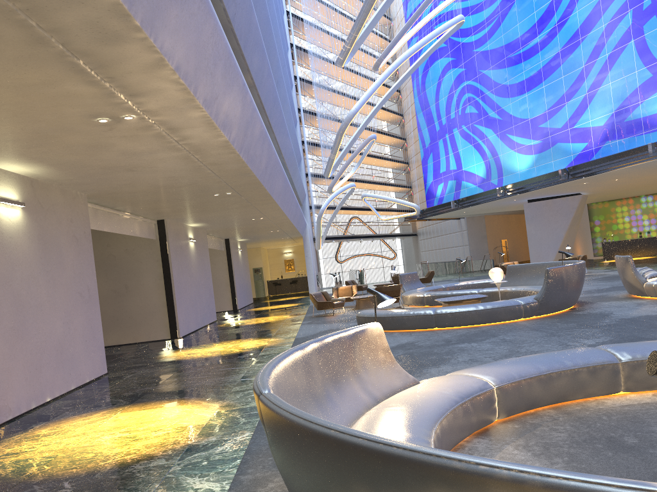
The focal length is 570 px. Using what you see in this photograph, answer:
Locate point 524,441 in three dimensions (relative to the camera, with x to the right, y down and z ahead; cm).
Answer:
(152, 137, 440)

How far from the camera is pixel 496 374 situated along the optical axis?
5.02m

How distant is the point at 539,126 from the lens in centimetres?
2950

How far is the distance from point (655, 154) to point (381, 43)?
44030 mm

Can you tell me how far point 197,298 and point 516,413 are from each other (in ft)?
49.7

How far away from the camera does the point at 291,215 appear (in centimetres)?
2143

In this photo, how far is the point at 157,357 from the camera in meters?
12.5

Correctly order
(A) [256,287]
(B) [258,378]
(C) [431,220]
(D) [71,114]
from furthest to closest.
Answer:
1. (C) [431,220]
2. (A) [256,287]
3. (D) [71,114]
4. (B) [258,378]

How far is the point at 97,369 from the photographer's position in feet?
34.2

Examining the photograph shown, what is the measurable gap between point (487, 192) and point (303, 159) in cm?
1781

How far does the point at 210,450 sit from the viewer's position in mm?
5158

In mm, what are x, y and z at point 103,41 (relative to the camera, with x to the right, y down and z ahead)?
(-1729, -1725, 4372)

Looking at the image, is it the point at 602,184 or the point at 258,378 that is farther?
the point at 602,184

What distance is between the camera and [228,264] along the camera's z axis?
88.7ft

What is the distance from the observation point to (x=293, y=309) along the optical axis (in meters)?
23.1

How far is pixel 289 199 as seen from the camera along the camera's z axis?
18.6 meters

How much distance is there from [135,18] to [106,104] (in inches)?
77.3

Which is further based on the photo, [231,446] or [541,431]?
[231,446]

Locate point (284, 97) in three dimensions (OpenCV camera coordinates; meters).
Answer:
(-1.89, -7.26, 24.49)

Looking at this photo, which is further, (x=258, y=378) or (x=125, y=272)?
(x=125, y=272)

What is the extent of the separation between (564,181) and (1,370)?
25.6 m

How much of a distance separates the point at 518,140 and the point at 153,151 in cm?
2702

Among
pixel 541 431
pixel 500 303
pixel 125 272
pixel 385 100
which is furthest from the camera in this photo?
pixel 385 100
